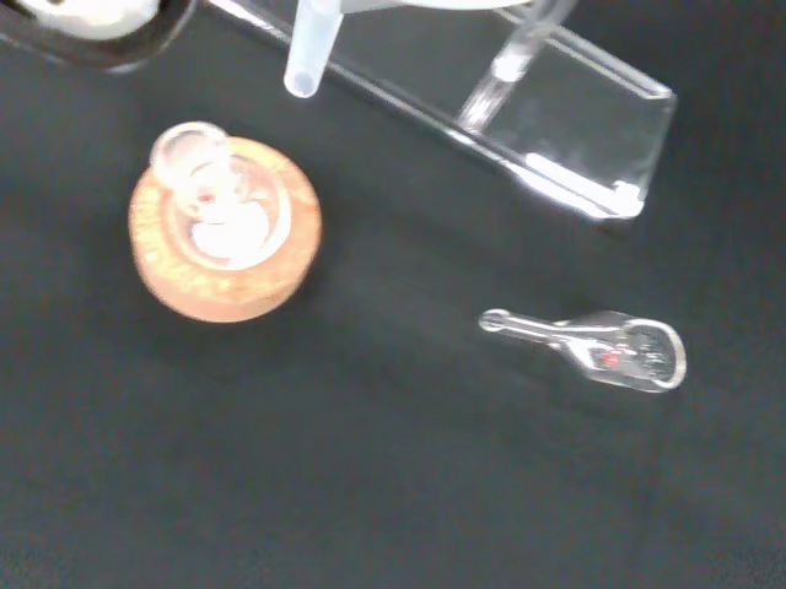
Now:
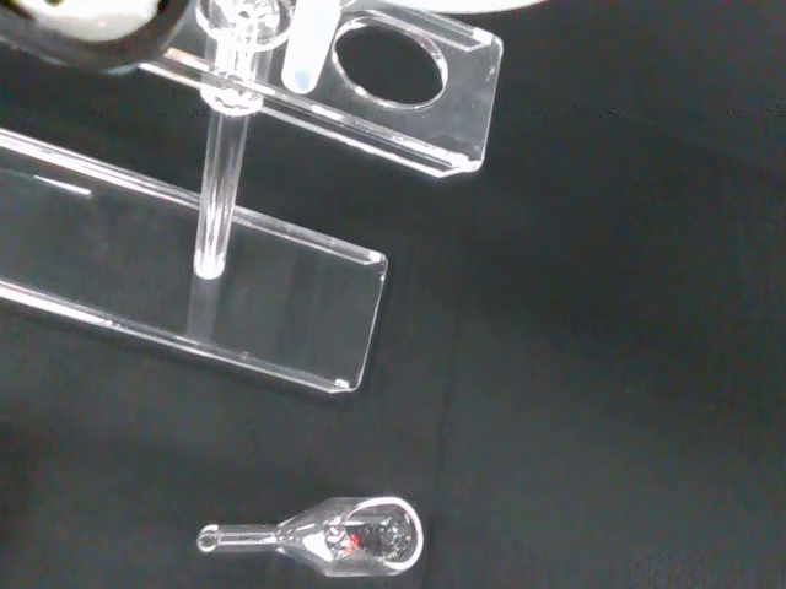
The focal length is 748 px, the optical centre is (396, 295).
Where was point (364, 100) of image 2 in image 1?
out of view
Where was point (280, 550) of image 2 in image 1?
[552, 345]
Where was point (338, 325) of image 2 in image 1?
[617, 151]
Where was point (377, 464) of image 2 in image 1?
[642, 293]
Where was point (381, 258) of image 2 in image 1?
[669, 94]
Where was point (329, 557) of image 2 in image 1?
[593, 365]
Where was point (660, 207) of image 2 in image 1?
out of view
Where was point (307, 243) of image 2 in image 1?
[595, 65]
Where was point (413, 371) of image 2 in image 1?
[685, 211]
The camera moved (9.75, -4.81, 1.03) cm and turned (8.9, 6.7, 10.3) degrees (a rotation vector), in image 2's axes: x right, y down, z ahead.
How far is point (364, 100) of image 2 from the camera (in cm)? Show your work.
Same point in image 1: out of view, so can't triangulate
Depth by eye: about 27.6 cm
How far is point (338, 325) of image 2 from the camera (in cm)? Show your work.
Same point in image 1: (617, 151)
Lens distortion: small
Corrected for the turn = (617, 151) rotated by (-8.9, -6.7, -10.3) degrees = (504, 243)
Parallax in x = 504 - 338 = 166 px
Pixels from centre = 504 - 396 = 108 px
Depth = (focal length * move right - pixels from centre * move ahead) / parallax = (748 * 9.75 - 108 * 1.03) / 166 = (7293 - 111.24) / 166 = 7181.76 / 166 = 43.3 cm
